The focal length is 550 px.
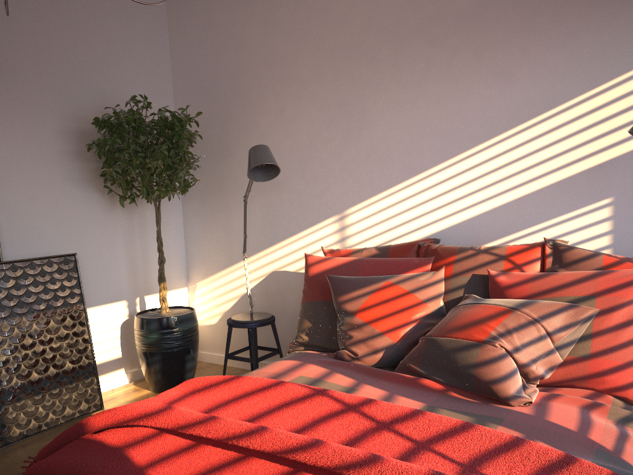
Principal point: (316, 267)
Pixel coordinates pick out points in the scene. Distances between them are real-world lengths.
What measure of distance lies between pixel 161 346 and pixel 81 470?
6.69 ft

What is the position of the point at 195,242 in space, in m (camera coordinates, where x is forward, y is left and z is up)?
(4.40, 0.98, 0.20)

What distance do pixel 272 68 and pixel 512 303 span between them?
7.88 ft

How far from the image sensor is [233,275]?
4.21m

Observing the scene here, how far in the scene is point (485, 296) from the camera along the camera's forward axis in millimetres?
2683

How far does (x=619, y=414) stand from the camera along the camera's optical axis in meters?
1.93

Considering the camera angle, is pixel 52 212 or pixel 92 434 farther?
pixel 52 212

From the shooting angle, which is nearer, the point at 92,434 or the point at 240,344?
the point at 92,434

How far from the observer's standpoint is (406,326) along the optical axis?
2.55 meters

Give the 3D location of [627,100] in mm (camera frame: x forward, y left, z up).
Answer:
(2635, -1496, 804)

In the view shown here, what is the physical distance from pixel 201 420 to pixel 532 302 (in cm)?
140

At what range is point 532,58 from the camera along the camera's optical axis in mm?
2842

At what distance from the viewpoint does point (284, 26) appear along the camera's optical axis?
3659mm

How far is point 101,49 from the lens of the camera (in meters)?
3.78

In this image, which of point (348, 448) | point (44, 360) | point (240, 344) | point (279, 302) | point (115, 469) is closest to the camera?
point (348, 448)

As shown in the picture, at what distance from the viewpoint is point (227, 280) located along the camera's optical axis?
4.25 m

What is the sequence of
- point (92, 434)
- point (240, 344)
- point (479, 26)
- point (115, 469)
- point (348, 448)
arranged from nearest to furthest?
1. point (348, 448)
2. point (115, 469)
3. point (92, 434)
4. point (479, 26)
5. point (240, 344)

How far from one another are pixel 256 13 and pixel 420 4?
1225 millimetres

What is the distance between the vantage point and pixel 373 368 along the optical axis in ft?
7.79

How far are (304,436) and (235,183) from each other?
2.87 meters

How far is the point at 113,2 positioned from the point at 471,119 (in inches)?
104

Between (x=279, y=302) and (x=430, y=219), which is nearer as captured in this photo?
(x=430, y=219)

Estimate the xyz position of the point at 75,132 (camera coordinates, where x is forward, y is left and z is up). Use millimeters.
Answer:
(3639, 1605, 901)
